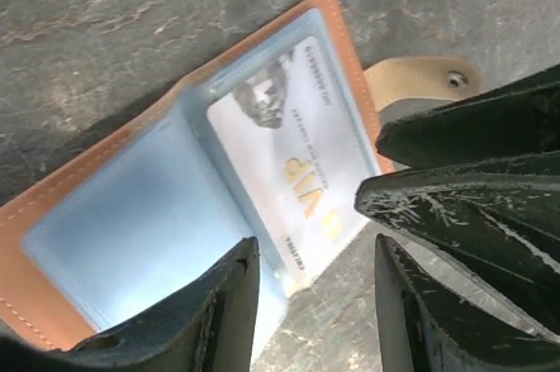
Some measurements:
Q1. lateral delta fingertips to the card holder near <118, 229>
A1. Left: 6 centimetres

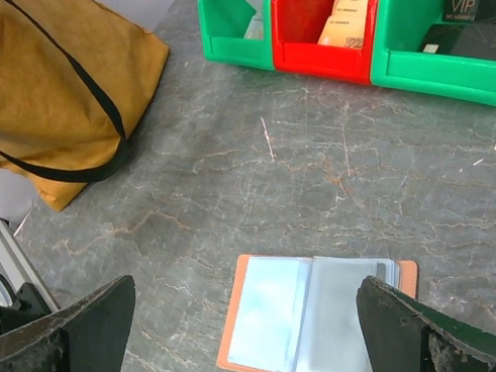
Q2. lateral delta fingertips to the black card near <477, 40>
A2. Right: 20 centimetres

